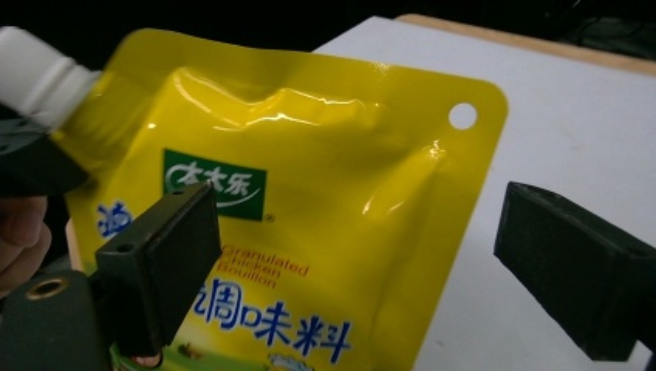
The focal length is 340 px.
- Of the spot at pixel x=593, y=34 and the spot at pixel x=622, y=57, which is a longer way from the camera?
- That's the spot at pixel x=593, y=34.
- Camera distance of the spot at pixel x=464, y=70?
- 15.2 inches from the camera.
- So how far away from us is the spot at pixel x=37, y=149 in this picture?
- 4.2 inches from the camera.
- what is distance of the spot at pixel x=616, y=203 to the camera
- Estimated at 9.3 inches.
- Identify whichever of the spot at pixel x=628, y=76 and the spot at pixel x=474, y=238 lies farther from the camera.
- The spot at pixel x=628, y=76, I'd say.
